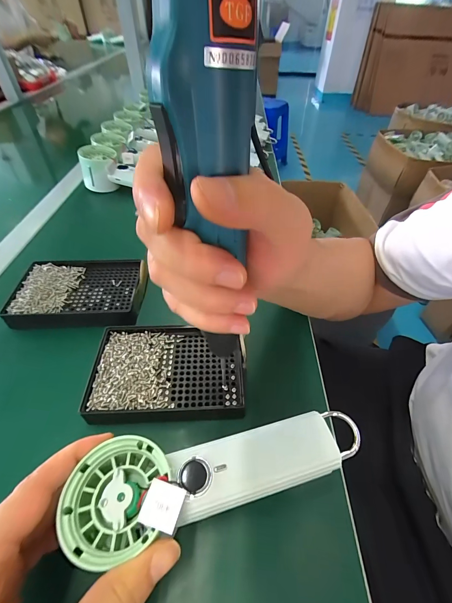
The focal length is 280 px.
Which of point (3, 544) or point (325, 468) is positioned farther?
point (325, 468)

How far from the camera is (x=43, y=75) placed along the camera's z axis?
3.769 ft

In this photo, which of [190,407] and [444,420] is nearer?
[190,407]

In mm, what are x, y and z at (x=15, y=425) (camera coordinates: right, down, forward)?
(-230, 135, 316)

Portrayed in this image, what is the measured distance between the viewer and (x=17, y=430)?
0.316 m

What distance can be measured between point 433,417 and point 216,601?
0.267 m

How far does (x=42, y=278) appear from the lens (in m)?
0.338

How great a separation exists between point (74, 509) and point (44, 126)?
7.864 ft

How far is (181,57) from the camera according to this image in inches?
3.81

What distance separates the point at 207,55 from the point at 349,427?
9.35 inches

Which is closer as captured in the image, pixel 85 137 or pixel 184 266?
pixel 184 266

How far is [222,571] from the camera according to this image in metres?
0.193

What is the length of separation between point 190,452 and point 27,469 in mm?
223

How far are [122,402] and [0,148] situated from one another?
51.72 inches

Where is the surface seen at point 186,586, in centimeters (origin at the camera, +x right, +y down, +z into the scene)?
(-2.5, 18.1, 18.5)

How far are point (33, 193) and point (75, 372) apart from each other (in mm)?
1234

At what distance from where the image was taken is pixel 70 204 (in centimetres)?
52.9

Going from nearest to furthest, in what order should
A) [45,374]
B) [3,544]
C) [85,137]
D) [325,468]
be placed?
1. [3,544]
2. [325,468]
3. [45,374]
4. [85,137]

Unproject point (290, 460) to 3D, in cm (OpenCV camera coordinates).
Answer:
(4.5, 11.0, 19.8)

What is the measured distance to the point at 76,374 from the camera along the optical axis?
36.3 cm

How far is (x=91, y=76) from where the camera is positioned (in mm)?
1865

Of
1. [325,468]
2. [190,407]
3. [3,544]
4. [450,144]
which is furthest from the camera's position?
[450,144]

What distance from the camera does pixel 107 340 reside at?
28.7 centimetres
